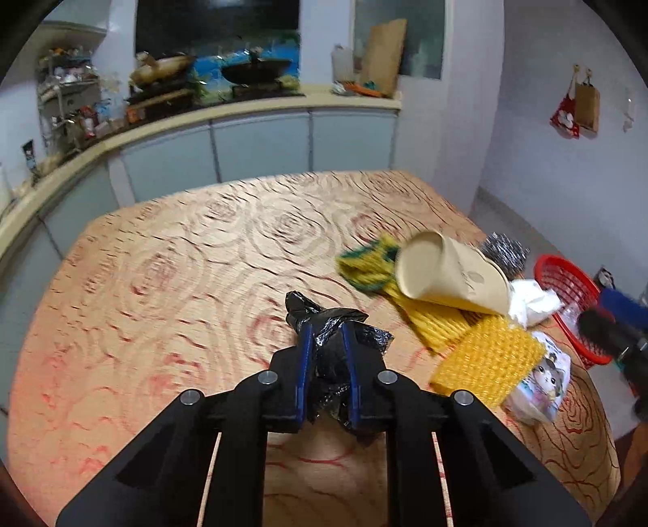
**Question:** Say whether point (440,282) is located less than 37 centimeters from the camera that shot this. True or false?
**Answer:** True.

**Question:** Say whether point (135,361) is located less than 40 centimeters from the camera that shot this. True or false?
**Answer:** True.

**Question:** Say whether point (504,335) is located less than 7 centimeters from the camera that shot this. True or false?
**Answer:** False.

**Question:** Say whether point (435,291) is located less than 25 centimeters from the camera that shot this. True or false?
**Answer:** True.

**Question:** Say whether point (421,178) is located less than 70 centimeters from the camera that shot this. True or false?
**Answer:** False.

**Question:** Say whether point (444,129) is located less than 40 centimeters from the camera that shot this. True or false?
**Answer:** False.

